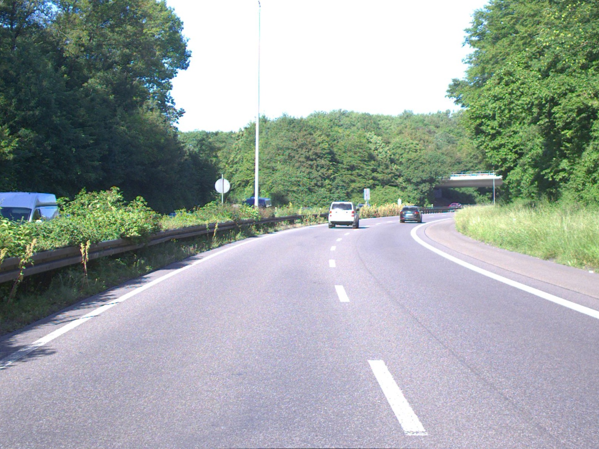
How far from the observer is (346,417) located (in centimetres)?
943

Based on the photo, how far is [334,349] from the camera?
13.9 m

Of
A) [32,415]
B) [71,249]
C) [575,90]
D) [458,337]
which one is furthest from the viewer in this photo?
[575,90]

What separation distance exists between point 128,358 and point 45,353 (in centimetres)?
98

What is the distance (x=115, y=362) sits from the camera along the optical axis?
491 inches

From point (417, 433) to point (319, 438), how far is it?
735mm

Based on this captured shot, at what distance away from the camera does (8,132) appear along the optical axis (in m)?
75.2

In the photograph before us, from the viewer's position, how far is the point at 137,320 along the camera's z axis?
16.9m

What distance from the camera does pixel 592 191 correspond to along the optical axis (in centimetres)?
5728

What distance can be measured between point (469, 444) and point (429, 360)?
15.0 feet

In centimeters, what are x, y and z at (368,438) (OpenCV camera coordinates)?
(47, 143, 861)

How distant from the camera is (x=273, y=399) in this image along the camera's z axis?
33.7 ft

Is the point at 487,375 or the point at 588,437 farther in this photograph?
the point at 487,375

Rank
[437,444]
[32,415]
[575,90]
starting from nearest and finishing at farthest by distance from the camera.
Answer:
[437,444]
[32,415]
[575,90]

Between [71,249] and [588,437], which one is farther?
[71,249]

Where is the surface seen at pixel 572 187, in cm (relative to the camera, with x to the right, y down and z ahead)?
(1346, -183, 6318)

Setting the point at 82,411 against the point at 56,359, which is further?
the point at 56,359

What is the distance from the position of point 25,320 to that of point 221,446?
27.7 ft

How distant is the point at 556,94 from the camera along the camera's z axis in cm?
5455

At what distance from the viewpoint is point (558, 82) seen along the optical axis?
2188 inches

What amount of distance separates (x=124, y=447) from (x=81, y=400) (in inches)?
78.1

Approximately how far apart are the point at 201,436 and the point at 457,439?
1.71 meters

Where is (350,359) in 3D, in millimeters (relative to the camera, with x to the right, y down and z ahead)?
(522, 1357, 12997)
